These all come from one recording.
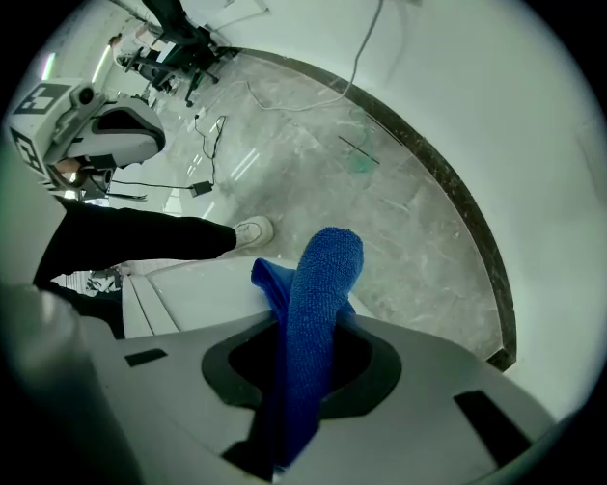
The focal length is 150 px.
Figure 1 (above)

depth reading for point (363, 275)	411 mm.
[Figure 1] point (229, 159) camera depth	630 mm.
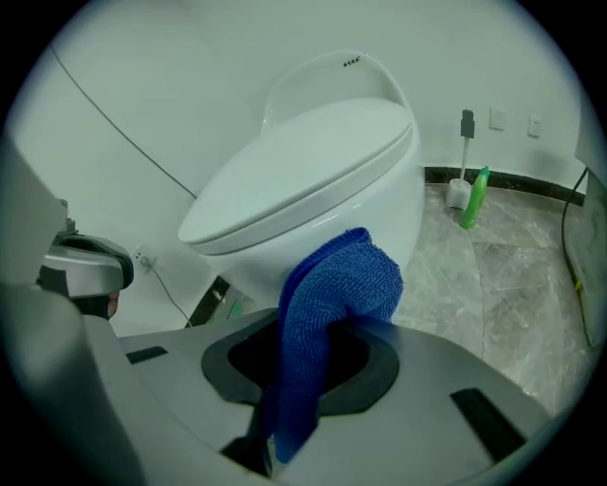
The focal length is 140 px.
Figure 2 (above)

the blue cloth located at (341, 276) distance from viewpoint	79 mm.
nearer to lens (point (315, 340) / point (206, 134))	Point (315, 340).
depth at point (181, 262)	518 mm.
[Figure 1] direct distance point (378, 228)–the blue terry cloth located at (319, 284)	375 mm.
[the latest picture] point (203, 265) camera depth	605 mm.
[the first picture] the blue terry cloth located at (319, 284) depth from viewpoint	84 mm.
